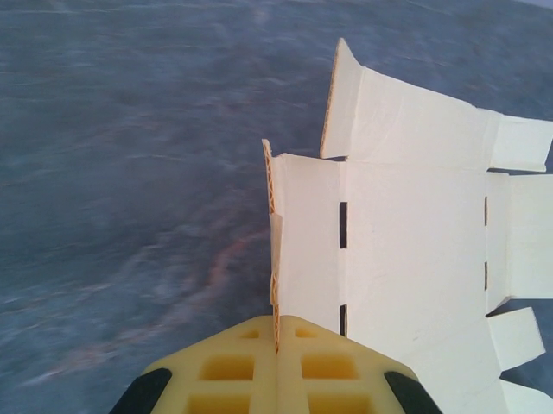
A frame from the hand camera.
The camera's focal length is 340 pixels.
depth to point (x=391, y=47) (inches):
12.1
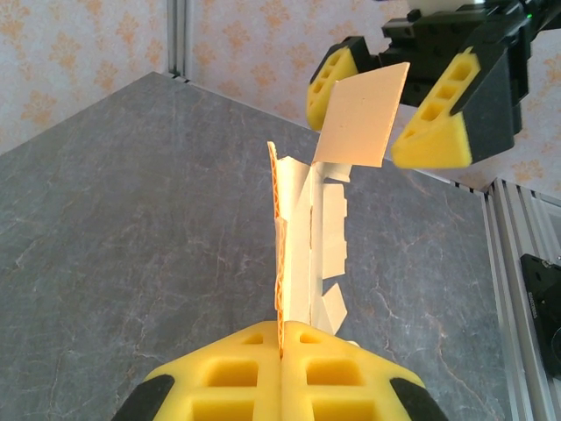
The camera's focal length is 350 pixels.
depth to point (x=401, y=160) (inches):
7.6
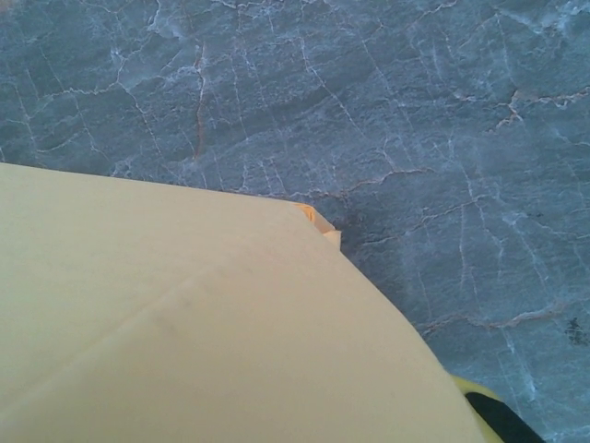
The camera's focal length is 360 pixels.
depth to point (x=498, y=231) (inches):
4.6
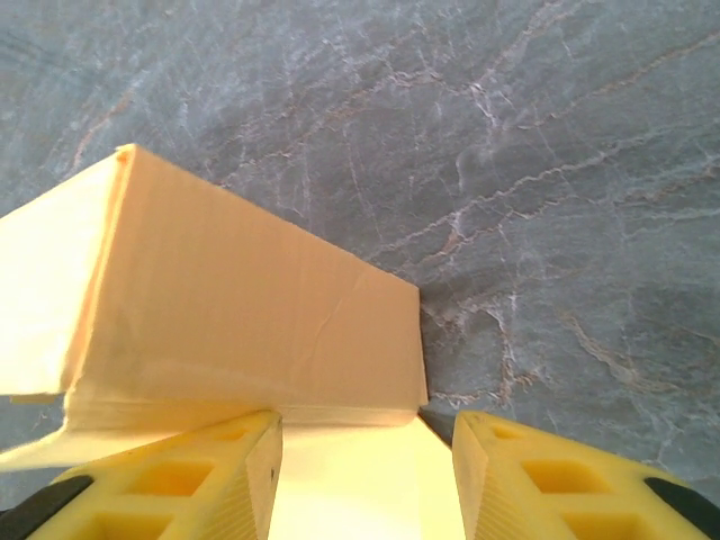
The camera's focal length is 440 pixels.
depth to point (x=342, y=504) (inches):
6.1
